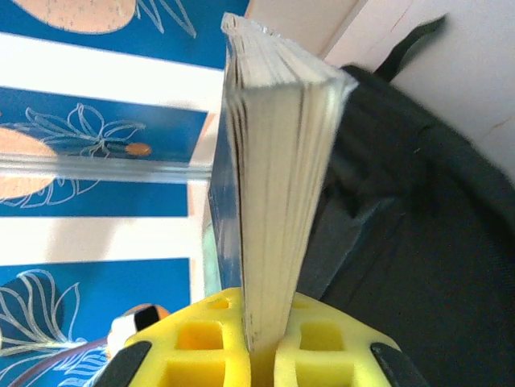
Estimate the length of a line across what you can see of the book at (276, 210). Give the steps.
Actual size ≈ 6.4 cm
Edges: (266, 351), (290, 40)
Size in the image = √((290 - 266)² + (351 - 40)²) = 312 px
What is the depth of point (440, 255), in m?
0.223
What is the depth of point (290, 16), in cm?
44.7
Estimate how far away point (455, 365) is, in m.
0.211
